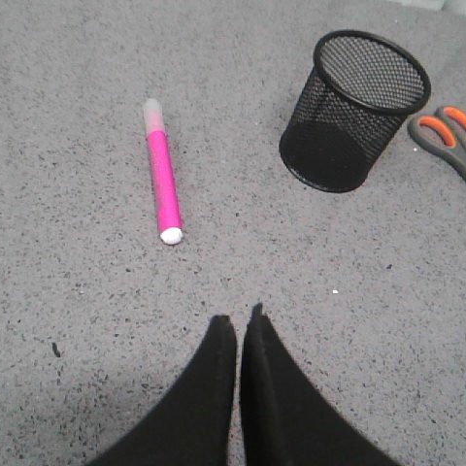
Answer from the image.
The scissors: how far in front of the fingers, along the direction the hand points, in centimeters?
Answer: 35.5 cm
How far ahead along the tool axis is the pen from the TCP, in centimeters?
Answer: 21.9 cm
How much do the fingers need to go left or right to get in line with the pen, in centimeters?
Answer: left by 4.9 cm
